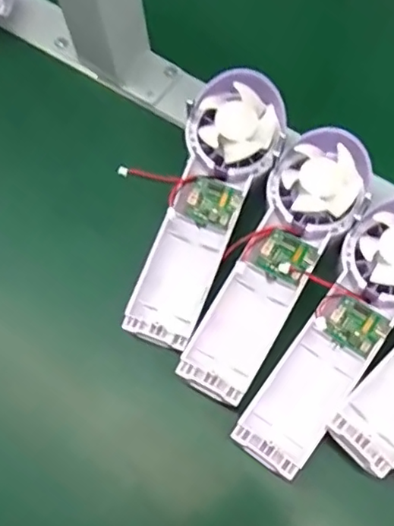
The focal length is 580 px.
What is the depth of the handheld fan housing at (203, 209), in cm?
36.5
